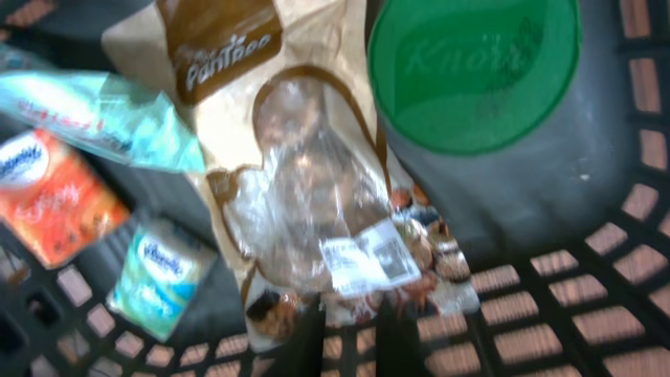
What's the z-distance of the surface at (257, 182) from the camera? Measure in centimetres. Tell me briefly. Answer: Approximately 20.5 centimeters.
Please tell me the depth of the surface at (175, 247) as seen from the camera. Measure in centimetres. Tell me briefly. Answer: Its depth is about 22.5 centimeters.
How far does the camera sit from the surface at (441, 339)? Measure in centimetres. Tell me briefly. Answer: Depth: 17.8 centimeters.
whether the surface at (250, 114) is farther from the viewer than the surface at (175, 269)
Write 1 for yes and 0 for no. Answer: 0
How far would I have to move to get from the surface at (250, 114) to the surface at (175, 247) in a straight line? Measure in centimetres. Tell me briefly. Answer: roughly 10.8 centimeters
